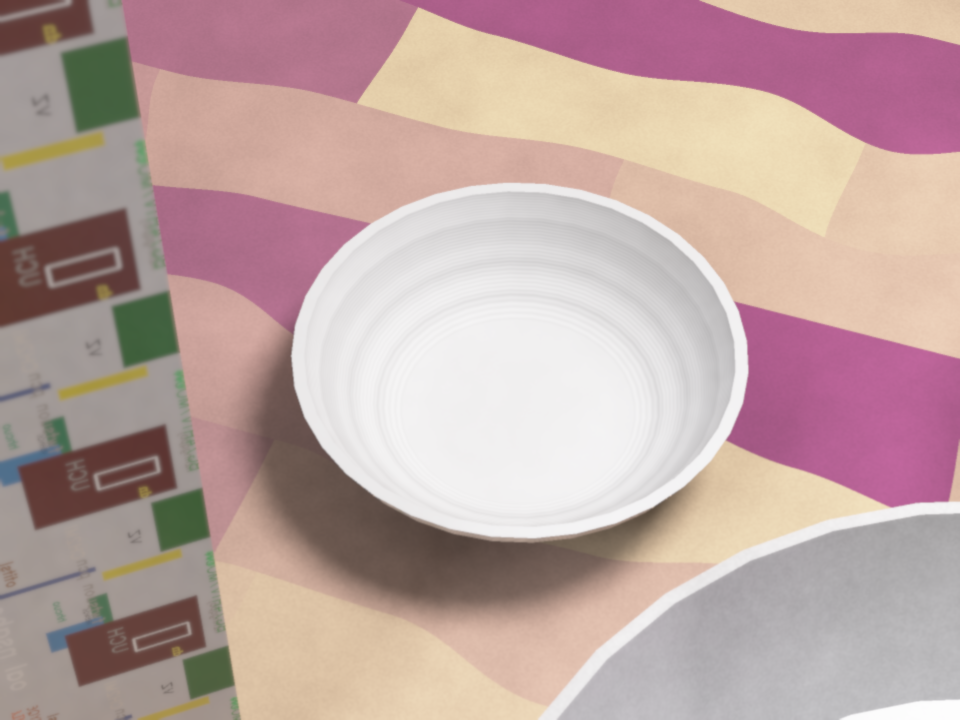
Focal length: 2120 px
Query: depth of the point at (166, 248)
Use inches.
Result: 22.7
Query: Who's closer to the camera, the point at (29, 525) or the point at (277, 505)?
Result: point at (29, 525)
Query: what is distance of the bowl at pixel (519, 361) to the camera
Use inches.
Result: 21.5
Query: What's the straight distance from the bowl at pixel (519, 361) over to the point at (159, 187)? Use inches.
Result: 4.7
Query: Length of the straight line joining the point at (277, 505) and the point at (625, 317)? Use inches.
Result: 4.1
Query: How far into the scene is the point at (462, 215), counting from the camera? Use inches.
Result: 21.8
